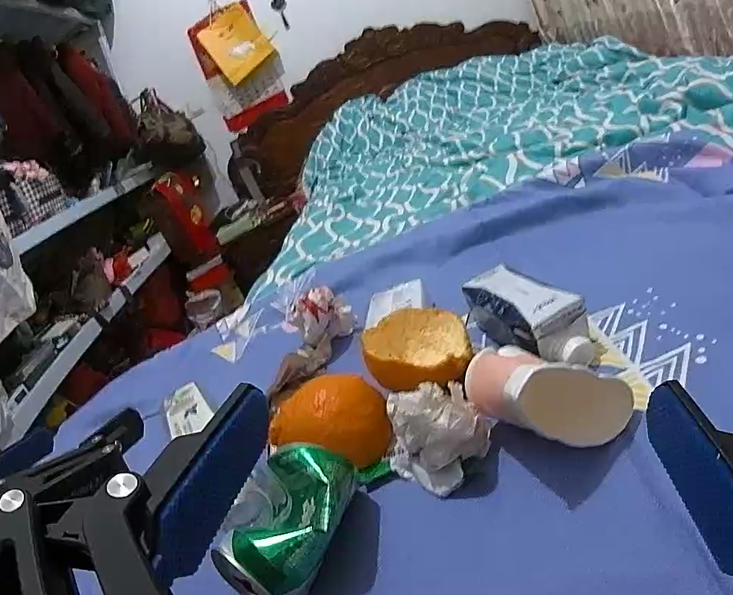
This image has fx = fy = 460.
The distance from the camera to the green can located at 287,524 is 23.0 cm.
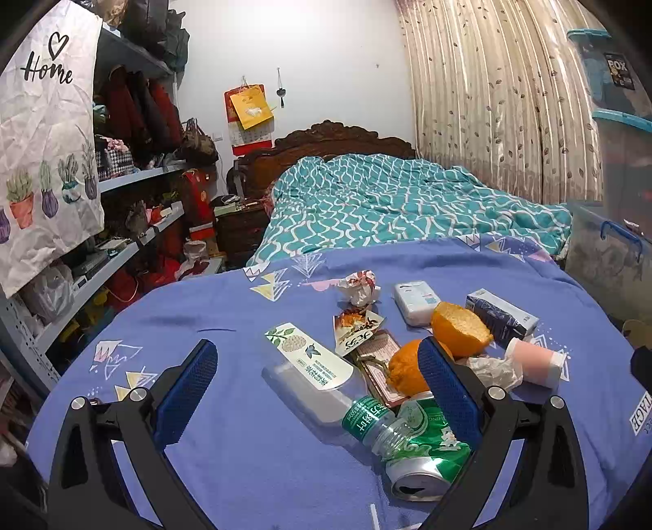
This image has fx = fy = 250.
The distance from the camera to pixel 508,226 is 74.3 cm.
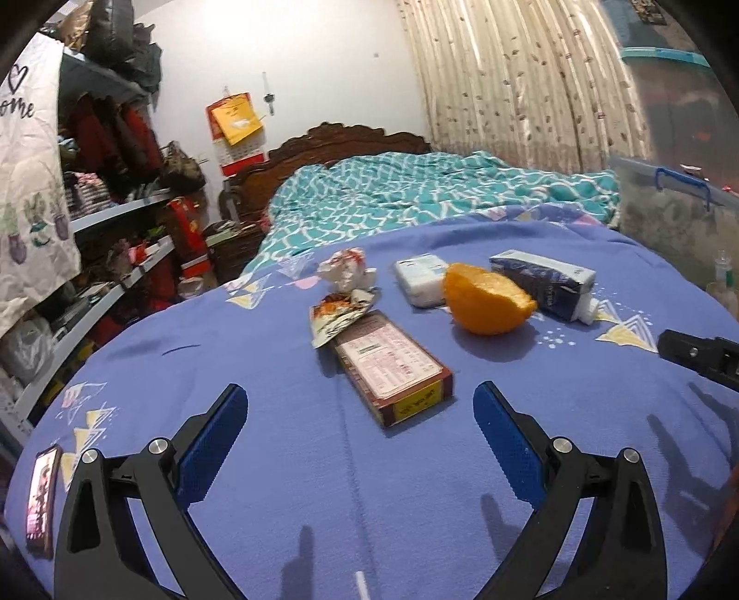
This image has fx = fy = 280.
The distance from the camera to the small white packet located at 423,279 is 31.1 cm.
